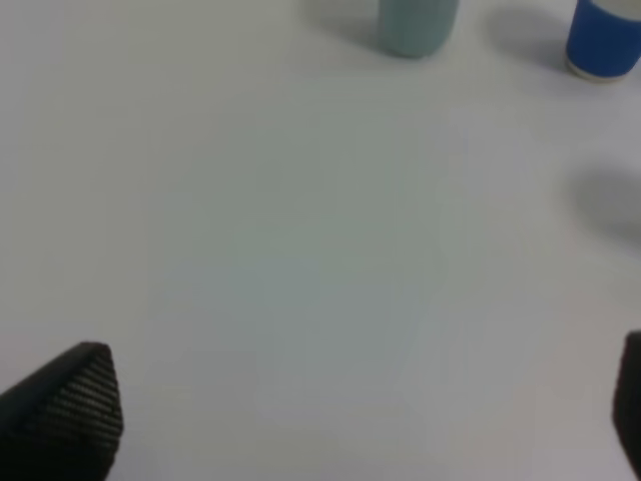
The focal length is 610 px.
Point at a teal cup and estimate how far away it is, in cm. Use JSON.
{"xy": [413, 23], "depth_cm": 44.0}
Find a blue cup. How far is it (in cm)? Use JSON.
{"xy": [605, 37], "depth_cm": 41.2}
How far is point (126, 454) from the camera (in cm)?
27.9
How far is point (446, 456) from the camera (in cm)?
27.9
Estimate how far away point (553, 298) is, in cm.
33.4
